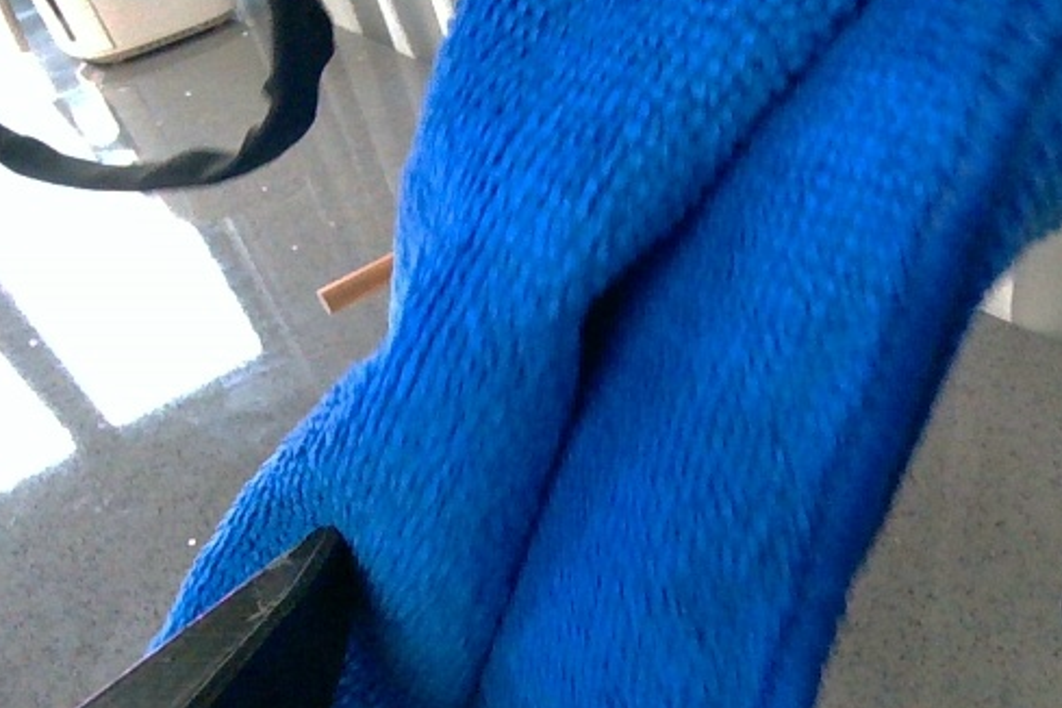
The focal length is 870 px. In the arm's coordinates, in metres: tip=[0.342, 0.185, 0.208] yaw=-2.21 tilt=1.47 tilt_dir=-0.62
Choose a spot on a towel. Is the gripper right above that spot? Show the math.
Towel: pixel (752, 307)
Where the gripper would land: (686, 553)
Offset right in the image ≈ 0.009 m
Offset up in the image ≈ -0.004 m
Image right, in the arm's axes = (cos(yaw), sin(yaw)) = (cos(-2.21), sin(-2.21)) = (-0.597, -0.803)
Image up, in the arm's axes = (-sin(yaw), cos(yaw)) = (0.803, -0.597)
Move = offset right × image right + offset up × image up = 0.009 × (-0.597, -0.803) + (-0.004) × (0.803, -0.597) = (-0.009, -0.005) m
New position = tip + move = (0.342, 0.185) + (-0.009, -0.005) = (0.333, 0.180) m
Length of the move = √((-0.009)² + (-0.005)²) = 0.010 m
Lined up (within 0.02 m)? 0.010 < 0.02, so yes
